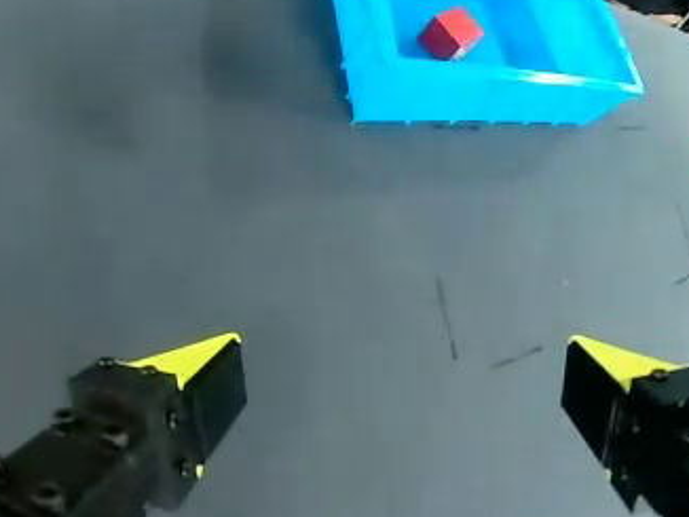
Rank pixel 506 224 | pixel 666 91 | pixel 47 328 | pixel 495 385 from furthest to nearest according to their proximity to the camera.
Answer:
pixel 666 91
pixel 506 224
pixel 495 385
pixel 47 328

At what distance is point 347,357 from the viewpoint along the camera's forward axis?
0.236 meters

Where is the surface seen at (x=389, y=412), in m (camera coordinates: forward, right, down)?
(0.236, 0.023, 0.086)

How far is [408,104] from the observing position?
0.250m

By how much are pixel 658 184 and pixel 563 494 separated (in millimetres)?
303

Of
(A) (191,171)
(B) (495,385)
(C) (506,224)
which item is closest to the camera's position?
(A) (191,171)

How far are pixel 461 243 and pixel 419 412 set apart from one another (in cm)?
10.7

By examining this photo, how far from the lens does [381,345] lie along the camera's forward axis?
243 mm

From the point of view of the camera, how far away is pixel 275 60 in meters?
0.260

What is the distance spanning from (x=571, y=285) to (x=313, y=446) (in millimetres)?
207

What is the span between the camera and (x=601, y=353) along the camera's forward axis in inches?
3.67

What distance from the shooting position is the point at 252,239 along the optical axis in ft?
0.771

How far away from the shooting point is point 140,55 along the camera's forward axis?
23.3cm

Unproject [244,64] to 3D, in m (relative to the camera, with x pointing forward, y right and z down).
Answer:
(0.253, -0.065, -0.118)

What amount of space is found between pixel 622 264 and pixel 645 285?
1.42 inches

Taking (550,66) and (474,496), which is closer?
(474,496)

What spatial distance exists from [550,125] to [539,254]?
0.113 m

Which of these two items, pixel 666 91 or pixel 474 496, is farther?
pixel 666 91

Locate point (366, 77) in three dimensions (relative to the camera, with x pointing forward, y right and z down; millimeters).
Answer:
(233, 11, -101)

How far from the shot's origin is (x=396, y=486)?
0.748 ft

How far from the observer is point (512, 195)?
0.958 ft

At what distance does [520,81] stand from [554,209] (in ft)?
0.372
